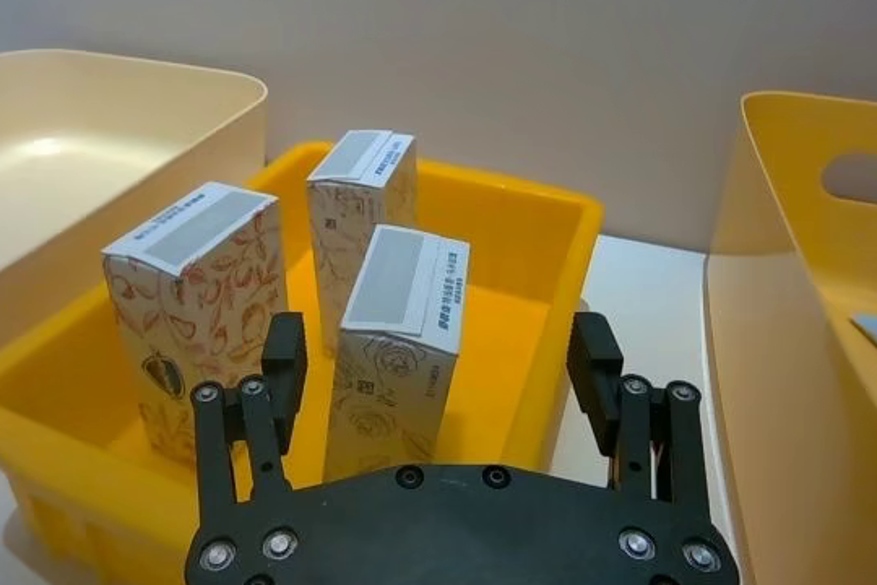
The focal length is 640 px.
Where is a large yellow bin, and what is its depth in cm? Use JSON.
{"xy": [817, 410], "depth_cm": 18.4}
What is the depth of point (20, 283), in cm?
25.5
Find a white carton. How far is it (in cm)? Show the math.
Pixel: (403, 319)
Edges: (337, 349), (453, 365)
Size in pixels = sqrt((453 - 337)^2 + (365 - 349)^2) = 117 px
Actual size ≈ 3.4 cm
Depth = focal length * actual size / size in pixels = 640 * 3.4 / 117 = 18.6 cm
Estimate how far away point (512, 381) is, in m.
0.307
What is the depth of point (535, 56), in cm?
40.8
